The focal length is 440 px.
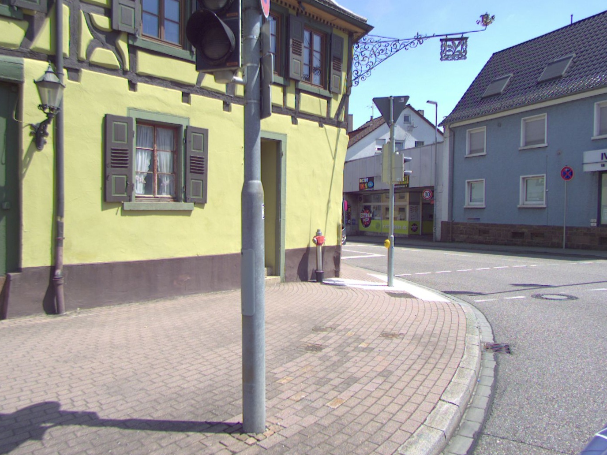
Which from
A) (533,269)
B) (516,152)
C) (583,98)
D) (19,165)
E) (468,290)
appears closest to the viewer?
(19,165)

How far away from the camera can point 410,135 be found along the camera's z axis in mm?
39918

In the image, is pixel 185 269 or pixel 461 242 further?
pixel 461 242

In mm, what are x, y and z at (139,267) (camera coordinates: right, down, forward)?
(-2821, 672, 7279)

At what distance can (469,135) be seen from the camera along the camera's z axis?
25.1 m

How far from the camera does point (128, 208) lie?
7.13 metres

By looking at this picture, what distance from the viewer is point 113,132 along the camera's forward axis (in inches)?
270

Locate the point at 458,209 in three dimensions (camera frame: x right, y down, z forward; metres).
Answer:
(8.73, -1.02, 25.91)

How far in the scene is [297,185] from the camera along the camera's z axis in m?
10.2

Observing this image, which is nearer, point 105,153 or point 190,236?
point 105,153

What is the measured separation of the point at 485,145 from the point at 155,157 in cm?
2088

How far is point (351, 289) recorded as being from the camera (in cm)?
929

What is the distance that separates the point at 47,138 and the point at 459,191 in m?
23.4

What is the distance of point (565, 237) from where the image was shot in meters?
20.6

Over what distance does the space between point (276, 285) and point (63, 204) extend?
14.9 ft

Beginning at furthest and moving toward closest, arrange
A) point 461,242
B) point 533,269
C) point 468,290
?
1. point 461,242
2. point 533,269
3. point 468,290

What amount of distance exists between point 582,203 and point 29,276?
21021mm

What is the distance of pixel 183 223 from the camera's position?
7969mm

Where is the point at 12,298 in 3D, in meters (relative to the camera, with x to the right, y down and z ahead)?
(-4.15, 0.98, 5.88)

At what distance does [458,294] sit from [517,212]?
15.0m

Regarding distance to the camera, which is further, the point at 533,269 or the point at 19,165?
the point at 533,269

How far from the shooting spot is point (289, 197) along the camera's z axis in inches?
395

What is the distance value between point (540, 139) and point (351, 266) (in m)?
12.8
